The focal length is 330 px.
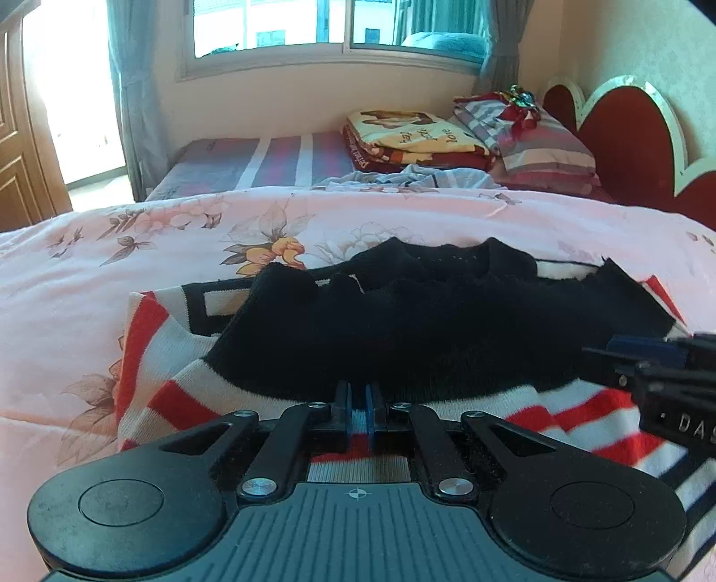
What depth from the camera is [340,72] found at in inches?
52.81

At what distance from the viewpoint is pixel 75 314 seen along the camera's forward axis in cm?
21.1

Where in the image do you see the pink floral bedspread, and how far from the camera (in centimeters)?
[134, 250], 27.2 centimeters

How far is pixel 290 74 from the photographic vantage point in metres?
1.312

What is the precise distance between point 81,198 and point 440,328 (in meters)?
3.460

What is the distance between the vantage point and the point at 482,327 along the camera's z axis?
19.8 cm

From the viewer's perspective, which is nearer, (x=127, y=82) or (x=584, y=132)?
(x=127, y=82)

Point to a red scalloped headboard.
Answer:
[627,134]

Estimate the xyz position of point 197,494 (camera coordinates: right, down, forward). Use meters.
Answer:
(-0.033, 0.037, 0.054)

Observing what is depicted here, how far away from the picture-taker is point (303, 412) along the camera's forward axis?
100 millimetres

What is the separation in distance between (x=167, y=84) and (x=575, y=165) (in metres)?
1.904

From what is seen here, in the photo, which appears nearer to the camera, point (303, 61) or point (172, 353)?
point (172, 353)

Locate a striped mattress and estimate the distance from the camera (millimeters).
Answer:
[278, 161], 1189 millimeters

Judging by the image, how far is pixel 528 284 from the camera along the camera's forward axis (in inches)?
9.51

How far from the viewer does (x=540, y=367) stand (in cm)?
17.9

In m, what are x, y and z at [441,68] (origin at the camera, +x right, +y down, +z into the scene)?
(0.423, -1.253, 1.376)

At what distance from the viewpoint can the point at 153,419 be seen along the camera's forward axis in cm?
13.2

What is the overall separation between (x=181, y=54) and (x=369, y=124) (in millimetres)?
1069

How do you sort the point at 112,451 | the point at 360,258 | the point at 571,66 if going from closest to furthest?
1. the point at 112,451
2. the point at 360,258
3. the point at 571,66

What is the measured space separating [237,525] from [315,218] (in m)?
0.289

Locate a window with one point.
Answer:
(336, 22)
